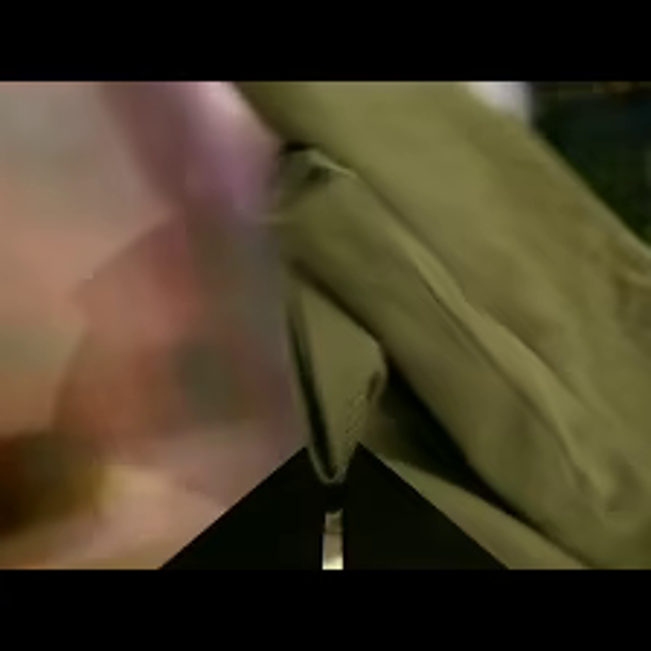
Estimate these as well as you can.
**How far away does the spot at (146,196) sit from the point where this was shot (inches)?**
~8.1 inches

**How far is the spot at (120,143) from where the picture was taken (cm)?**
~20.1 centimetres

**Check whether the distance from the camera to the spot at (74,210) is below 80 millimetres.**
no

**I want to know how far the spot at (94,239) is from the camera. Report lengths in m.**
~0.198 metres

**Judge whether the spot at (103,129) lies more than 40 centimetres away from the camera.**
no

